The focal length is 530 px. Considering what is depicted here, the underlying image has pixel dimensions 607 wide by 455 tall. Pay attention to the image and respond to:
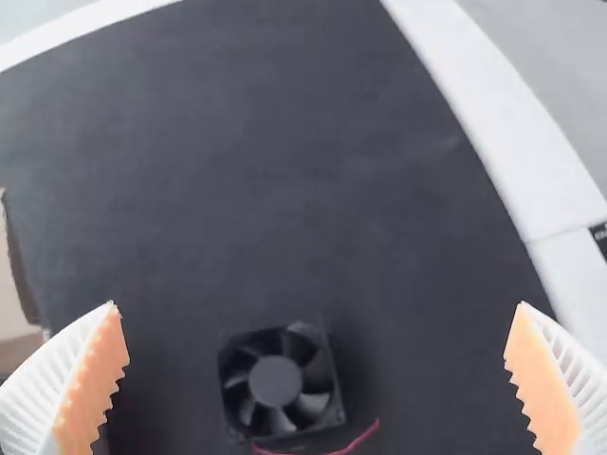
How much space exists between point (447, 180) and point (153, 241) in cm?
30.6

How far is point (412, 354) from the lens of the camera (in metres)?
0.418

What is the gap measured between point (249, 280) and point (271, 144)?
16.9cm

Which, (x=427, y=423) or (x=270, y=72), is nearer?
(x=427, y=423)

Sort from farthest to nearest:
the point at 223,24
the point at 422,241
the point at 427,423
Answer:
the point at 223,24 → the point at 422,241 → the point at 427,423

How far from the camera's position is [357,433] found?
38.7cm

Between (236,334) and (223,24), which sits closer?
(236,334)

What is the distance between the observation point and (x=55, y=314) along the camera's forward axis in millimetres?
482

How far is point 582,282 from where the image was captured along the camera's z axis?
1.443ft

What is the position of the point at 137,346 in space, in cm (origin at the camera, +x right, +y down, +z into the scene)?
(-16.0, 10.0, 45.3)

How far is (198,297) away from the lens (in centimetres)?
47.5

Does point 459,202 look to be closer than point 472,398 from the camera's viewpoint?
No

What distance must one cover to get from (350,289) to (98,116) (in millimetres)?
432

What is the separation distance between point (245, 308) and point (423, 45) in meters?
0.429

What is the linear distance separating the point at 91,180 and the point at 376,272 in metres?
0.356

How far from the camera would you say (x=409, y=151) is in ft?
1.774

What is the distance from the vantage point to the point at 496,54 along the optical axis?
24.86 inches

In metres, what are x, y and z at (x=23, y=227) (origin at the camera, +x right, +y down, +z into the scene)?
(-0.356, -0.015, 0.555)

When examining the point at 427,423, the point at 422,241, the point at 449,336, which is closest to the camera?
the point at 427,423

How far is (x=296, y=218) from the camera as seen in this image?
51.0 cm

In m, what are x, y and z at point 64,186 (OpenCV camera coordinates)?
(-0.307, -0.065, 0.582)

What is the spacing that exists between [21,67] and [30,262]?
0.484 m

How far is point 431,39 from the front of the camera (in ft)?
2.158
